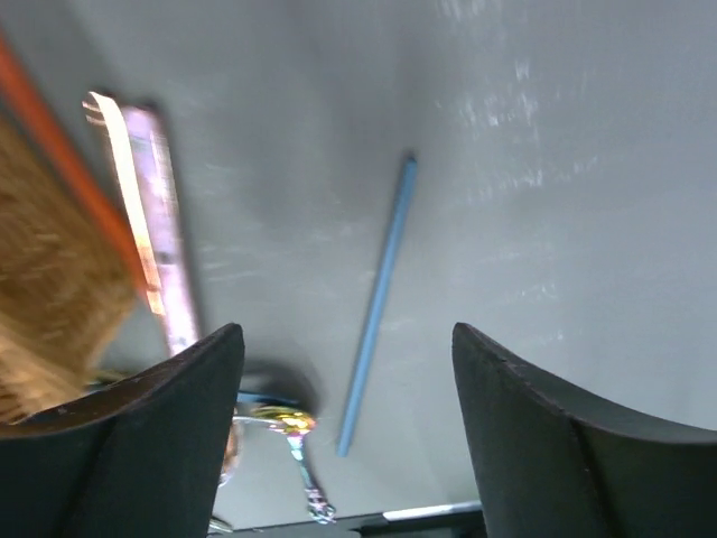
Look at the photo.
Estimate how far from the lens the surface at 295,277 is. [cm] Digits only.
=> 19.2
Who's closer to the camera, the surface at 196,220 or the surface at 676,118?
=> surface at 676,118
From this vantage point, how far off is the surface at 431,222 (cm)? Digits only.
=> 17.4
Of the surface at 567,223 and the surface at 279,322, which one is farther from the camera?
=> surface at 279,322
In this picture, how far from the camera is the surface at 26,148 (cm)? Digits only.
=> 15.6
Measure the straight-line distance from the surface at 676,118 to the surface at 279,322. [cm] Digits only.
=> 17.5
Measure the surface at 567,223 to the surface at 431,222, straight line. [cm] Digits only.
=> 5.3
Now find how far the surface at 26,148 is from the surface at 196,220. [cm] Digits only.
=> 6.3
